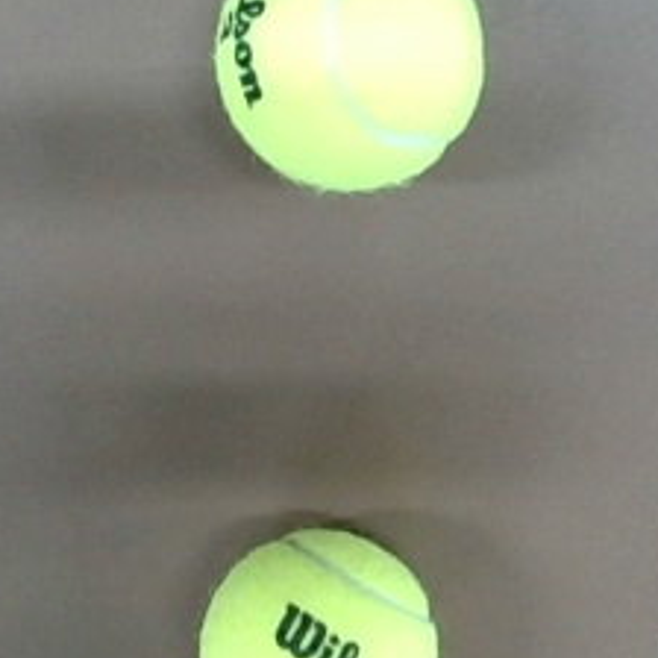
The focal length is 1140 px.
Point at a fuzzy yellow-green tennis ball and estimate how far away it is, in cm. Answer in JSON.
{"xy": [348, 48], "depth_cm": 26.7}
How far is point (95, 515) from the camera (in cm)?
36.3
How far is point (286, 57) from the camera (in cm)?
27.0
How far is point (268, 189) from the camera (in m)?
0.34
